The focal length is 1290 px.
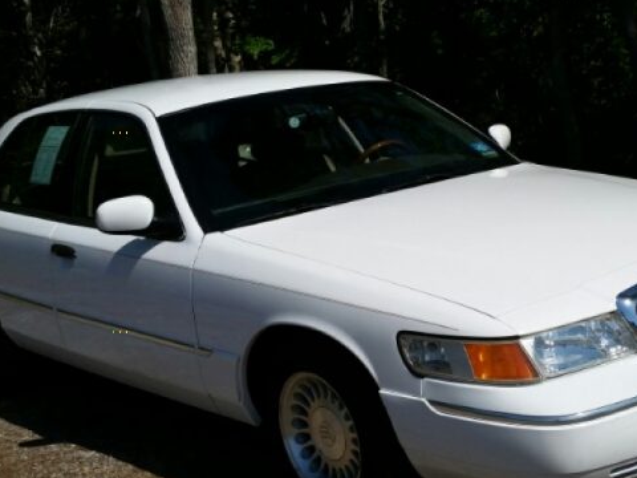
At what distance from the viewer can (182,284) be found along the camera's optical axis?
5.33 metres

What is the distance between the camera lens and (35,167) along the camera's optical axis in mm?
6720

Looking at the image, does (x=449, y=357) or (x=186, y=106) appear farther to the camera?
(x=186, y=106)

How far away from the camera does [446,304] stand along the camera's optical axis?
431cm

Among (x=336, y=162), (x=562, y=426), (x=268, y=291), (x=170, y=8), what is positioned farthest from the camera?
(x=170, y=8)

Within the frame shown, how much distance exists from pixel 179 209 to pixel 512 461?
1966 mm

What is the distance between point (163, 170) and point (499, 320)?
1974mm

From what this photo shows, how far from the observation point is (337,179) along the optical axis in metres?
5.65

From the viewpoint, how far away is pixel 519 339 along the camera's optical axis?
13.6 feet

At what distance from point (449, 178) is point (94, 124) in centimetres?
179

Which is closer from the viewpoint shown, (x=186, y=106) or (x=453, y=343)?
(x=453, y=343)

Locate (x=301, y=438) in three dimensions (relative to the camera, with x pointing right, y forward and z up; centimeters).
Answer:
(-7, 506, -79)

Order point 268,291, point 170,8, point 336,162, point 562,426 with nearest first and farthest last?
1. point 562,426
2. point 268,291
3. point 336,162
4. point 170,8

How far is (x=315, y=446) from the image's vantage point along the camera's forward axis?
5007 millimetres

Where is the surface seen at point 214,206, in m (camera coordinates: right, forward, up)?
(-0.44, 5.44, 0.14)

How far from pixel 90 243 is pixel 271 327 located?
1.40m

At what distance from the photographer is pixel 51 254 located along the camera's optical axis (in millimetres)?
6258

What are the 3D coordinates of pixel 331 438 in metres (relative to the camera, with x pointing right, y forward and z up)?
(0.05, 4.88, -0.76)

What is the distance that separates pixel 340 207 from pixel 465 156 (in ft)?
3.11

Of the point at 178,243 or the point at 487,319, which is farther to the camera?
the point at 178,243

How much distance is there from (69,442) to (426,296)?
2.87 m

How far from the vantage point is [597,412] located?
410cm

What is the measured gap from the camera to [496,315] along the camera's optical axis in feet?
13.8
